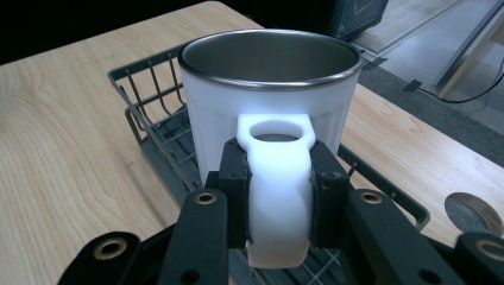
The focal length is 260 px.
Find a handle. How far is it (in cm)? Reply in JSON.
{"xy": [288, 210], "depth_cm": 7.7}
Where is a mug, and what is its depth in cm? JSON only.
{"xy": [254, 111], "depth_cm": 9.4}
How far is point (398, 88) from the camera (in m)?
1.373
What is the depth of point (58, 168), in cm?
27.1
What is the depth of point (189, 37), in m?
0.442
